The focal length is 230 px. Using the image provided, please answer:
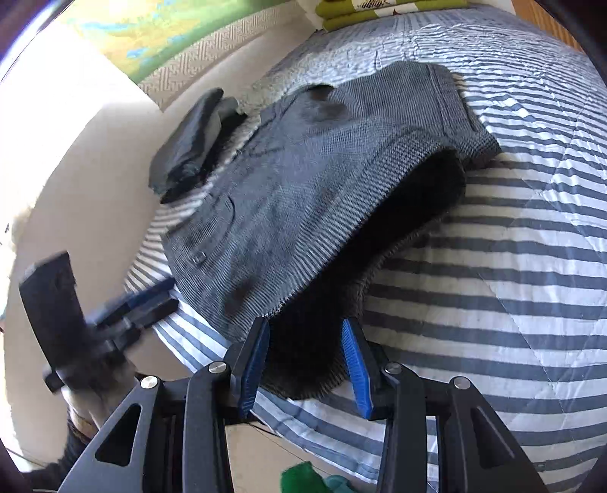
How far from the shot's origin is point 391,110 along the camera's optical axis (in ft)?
0.749

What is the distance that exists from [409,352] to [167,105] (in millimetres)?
863

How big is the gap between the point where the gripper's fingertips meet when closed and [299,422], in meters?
0.076

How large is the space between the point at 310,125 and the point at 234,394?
294mm

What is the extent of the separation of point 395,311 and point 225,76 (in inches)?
40.03

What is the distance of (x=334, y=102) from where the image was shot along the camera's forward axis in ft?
0.916

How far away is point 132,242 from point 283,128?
0.586 m

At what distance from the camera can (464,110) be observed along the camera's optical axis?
0.168m

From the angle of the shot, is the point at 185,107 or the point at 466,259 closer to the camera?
the point at 466,259

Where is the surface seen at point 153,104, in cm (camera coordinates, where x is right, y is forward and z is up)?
(-47.9, 49.8, 50.7)

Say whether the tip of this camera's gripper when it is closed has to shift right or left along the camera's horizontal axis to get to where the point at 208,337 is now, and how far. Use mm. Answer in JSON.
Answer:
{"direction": "left", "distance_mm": 108}

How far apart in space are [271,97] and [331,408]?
0.671 metres

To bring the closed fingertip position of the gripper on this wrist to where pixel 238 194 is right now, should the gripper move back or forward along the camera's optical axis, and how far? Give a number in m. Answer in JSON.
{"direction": "forward", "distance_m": 0.176}

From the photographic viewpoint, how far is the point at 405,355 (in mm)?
132

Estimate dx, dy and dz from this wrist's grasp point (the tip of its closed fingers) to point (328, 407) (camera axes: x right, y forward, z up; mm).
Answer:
(15, 9, -62)

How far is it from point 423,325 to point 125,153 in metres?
0.799

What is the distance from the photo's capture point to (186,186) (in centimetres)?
47.6

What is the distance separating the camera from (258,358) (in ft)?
0.296

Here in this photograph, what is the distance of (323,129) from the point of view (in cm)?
24.3

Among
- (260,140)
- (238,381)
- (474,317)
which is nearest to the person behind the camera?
(238,381)

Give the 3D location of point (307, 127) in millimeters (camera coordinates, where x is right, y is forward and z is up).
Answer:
(5, 260, 171)

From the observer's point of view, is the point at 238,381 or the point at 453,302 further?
the point at 453,302

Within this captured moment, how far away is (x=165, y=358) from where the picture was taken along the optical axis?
0.739m

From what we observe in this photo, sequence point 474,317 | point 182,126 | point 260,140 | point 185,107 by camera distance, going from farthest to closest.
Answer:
point 185,107
point 182,126
point 260,140
point 474,317

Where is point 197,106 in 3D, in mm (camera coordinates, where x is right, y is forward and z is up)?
(-273, 452, 403)

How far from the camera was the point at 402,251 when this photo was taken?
0.534ft

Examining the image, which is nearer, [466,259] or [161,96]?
[466,259]
